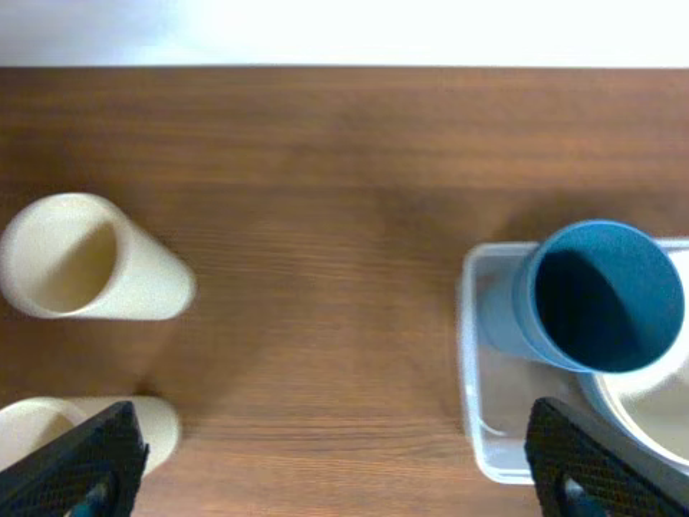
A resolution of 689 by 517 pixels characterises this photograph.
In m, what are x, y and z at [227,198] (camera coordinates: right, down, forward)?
(-0.130, -0.066, 0.514)

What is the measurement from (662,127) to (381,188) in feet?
1.03

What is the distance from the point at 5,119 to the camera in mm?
550

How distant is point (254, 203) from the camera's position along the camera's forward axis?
0.51 meters

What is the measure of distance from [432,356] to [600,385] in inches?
5.94

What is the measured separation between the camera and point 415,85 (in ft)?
1.75

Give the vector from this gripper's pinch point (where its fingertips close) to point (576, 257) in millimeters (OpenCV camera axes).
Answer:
(172, -34, 248)

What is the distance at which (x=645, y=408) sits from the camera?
0.41 m

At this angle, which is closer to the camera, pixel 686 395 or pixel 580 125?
pixel 686 395

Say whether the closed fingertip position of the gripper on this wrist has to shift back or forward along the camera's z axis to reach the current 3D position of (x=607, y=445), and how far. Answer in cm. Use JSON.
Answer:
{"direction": "back", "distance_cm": 2.4}

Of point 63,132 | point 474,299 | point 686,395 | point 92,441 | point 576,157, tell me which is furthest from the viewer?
point 63,132

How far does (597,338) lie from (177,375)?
38.6 centimetres

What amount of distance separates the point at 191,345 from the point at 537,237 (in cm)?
37.7

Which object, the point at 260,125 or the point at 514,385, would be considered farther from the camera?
the point at 260,125

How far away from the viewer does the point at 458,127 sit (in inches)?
20.46

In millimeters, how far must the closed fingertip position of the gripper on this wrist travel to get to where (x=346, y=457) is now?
390

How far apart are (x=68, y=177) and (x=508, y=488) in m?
0.57

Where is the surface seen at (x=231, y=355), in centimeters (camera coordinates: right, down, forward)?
(-11.6, 9.9, 47.7)

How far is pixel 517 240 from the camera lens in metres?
0.49

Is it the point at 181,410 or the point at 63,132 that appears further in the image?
the point at 63,132

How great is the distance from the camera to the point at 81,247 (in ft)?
1.26

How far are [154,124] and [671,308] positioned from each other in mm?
525

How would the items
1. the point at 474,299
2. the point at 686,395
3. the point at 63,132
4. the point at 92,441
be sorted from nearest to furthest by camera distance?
the point at 92,441 < the point at 474,299 < the point at 686,395 < the point at 63,132

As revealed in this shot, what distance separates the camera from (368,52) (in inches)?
20.92

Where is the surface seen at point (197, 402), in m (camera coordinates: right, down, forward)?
(-0.149, 0.146, 0.468)

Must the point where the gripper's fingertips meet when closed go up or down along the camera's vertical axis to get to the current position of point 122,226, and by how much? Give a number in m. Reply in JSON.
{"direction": "up", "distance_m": 0.058}

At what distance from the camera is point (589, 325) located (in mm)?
359
